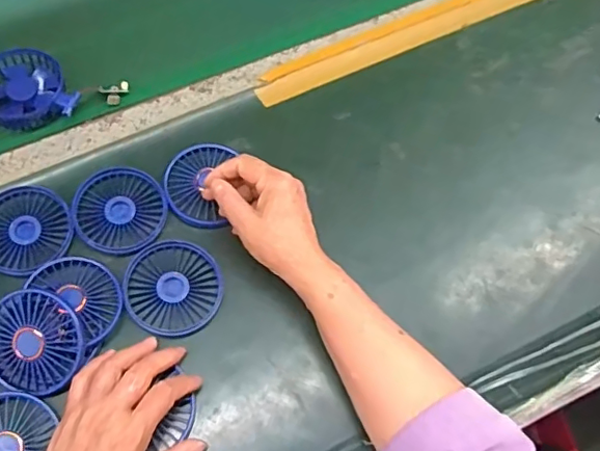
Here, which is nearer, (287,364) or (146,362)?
(146,362)

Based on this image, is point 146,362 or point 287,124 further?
point 287,124

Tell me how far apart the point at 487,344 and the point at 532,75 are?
294 millimetres

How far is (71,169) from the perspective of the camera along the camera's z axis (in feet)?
1.777

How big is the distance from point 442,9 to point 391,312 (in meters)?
0.362

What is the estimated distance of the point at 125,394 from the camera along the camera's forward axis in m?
0.430

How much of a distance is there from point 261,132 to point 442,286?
228mm

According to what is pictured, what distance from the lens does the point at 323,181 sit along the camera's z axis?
1.925 feet

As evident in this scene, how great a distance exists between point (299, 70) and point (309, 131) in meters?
0.076

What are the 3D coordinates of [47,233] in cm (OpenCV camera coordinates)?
(-23.6, 0.7, 51.4)

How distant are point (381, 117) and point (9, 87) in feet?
1.261

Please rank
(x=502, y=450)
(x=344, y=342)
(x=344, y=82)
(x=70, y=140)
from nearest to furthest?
1. (x=502, y=450)
2. (x=344, y=342)
3. (x=70, y=140)
4. (x=344, y=82)

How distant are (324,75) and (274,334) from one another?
288 mm

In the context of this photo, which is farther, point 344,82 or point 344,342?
point 344,82

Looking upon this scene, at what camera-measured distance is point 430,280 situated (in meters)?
0.554

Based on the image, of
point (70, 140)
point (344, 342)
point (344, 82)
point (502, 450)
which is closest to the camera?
point (502, 450)

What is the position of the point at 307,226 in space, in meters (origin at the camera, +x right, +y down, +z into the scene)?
(0.005, 0.001, 0.501)

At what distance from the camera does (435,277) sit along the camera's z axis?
556 mm

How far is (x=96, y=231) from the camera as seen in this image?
52.2cm

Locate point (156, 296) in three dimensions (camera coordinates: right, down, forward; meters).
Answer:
(-0.130, 0.064, 0.506)

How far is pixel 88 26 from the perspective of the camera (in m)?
0.664

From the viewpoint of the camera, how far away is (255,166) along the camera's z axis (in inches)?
19.77

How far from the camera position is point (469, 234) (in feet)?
1.896
